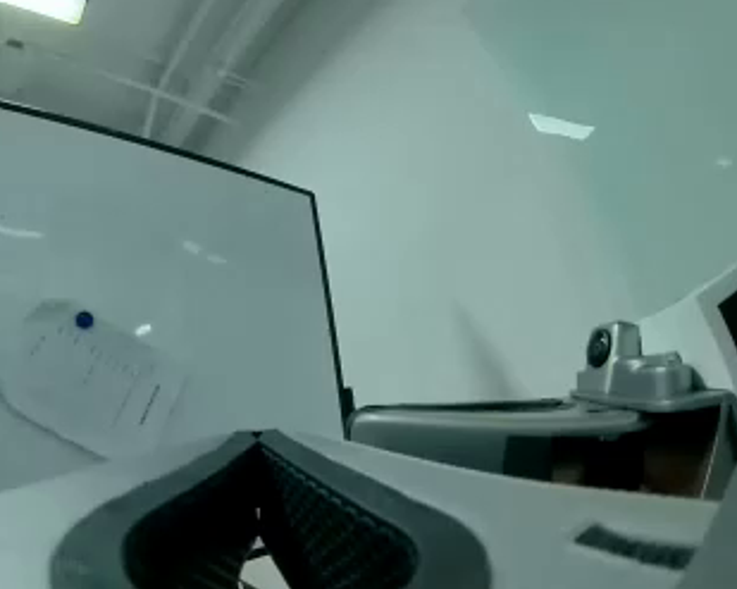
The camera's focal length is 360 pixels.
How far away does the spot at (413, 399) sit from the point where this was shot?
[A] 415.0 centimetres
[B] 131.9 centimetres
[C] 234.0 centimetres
B
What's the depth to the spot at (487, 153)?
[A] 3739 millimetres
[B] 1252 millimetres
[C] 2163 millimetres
B
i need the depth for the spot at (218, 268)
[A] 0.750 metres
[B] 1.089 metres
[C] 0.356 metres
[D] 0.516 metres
A
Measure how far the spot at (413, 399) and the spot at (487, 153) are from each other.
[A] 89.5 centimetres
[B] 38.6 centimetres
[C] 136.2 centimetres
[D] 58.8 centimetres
A
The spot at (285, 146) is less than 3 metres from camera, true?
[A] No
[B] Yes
B
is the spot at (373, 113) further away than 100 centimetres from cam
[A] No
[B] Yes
B
